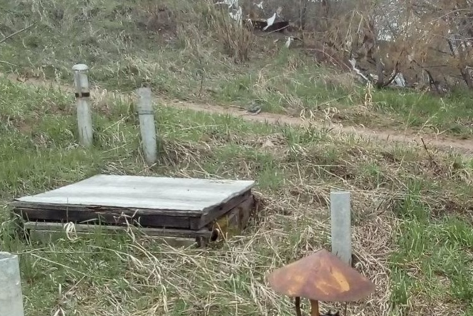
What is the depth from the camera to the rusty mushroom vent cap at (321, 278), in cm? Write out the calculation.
Edges: (267, 280), (373, 284)
True size parallel to the image plane ~ 33.7 cm
Apparent size = sqrt((373 - 267)**2 + (284 - 280)**2) = 106 px
Focal length ~ 730 px
Depth = focal length * true size / apparent size = 730 * 33.7 / 106 = 232.1 cm
